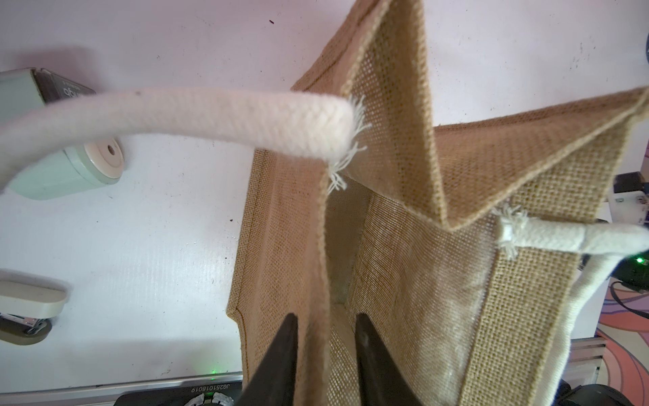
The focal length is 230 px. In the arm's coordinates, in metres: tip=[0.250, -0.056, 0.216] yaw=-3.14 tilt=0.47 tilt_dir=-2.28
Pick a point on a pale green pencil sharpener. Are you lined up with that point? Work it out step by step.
Pale green pencil sharpener: at (84, 166)
Spot straight below the gripper: (274, 223)
Gap right in the image ≈ -0.153 m
Gap up in the image ≈ 0.065 m
Image right, in the arm's axes = (cos(yaw), sin(yaw)) = (cos(-3.14), sin(-3.14)) = (-1.000, -0.002)
Image up, in the arm's axes = (-sin(yaw), cos(yaw)) = (0.002, -1.000)
Move = gap right × image right + gap up × image up = -0.153 × (-1.000, -0.002) + 0.065 × (0.002, -1.000) = (0.153, -0.065) m
Target = tip + move = (0.250, -0.056) + (0.153, -0.065) = (0.403, -0.121) m
Distance to move = √(0.153² + (-0.065)²) = 0.166 m
Lined up (within 0.02 m)? 0.166 ≥ 0.02, so no
